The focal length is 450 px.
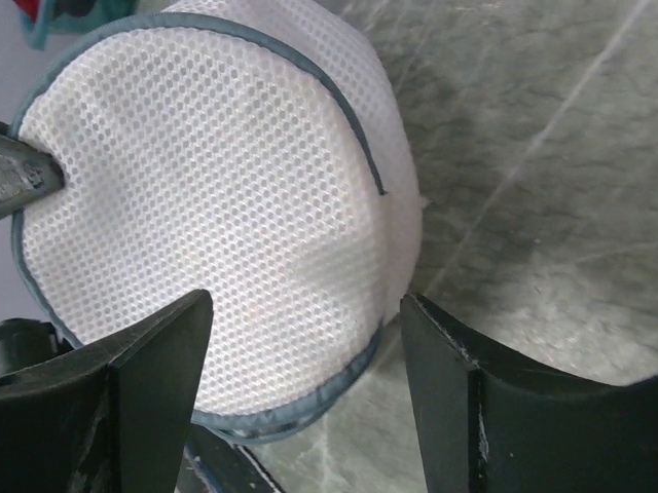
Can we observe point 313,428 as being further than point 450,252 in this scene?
Yes

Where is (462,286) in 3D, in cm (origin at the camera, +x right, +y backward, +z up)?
(5.9, -20.0, -1.8)

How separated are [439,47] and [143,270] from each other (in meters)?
0.161

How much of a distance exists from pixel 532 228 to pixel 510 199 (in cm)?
1.5

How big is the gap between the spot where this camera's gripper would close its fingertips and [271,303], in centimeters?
2.4

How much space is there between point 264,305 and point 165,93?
83 mm

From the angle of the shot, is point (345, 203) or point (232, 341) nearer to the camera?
point (345, 203)

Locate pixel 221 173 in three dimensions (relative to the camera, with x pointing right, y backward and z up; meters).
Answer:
(-0.038, -0.158, 0.026)

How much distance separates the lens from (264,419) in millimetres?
176

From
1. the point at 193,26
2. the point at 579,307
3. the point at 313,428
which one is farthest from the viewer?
the point at 313,428

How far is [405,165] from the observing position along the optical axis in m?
0.164

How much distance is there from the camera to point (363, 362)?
166 millimetres

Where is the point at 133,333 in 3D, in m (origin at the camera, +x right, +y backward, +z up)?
(-0.046, -0.103, -0.020)

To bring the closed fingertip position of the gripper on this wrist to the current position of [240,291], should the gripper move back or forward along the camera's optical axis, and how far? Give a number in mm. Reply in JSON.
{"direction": "forward", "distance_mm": 22}

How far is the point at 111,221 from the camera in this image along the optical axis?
0.175 meters

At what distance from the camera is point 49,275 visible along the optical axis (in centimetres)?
18.6

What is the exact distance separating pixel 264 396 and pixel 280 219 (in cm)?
7.1

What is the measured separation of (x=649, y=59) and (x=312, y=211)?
121 mm

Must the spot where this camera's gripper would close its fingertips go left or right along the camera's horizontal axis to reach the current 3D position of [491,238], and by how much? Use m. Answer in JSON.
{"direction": "right", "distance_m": 0.076}

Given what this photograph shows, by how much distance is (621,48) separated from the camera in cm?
15.0

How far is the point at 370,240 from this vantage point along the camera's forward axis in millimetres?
150

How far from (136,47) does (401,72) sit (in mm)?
123

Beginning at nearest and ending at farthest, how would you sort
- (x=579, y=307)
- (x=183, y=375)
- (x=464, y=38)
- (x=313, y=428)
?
(x=183, y=375)
(x=579, y=307)
(x=464, y=38)
(x=313, y=428)

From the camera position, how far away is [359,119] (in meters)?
0.151

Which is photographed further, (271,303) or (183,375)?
(271,303)

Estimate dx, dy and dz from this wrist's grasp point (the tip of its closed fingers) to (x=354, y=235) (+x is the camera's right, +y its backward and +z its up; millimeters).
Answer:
(16, -1, 22)

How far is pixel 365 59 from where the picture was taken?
0.158m
